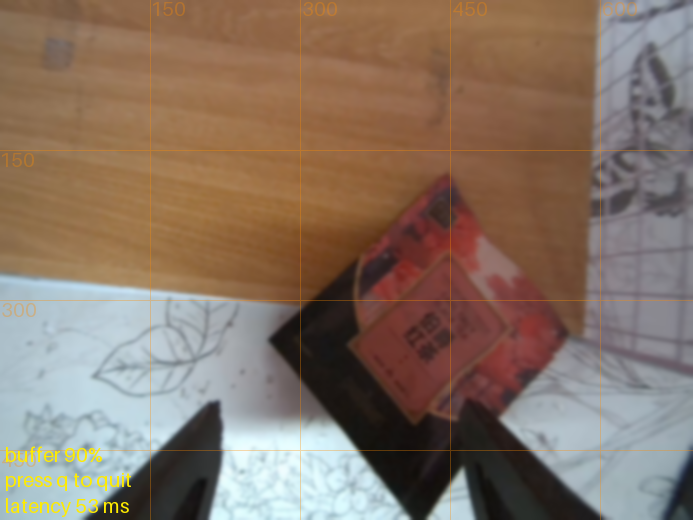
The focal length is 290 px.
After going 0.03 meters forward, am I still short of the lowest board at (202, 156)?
Yes.
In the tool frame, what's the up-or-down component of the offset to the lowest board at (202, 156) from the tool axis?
Up: 0.069 meters.
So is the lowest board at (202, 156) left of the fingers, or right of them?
Left.
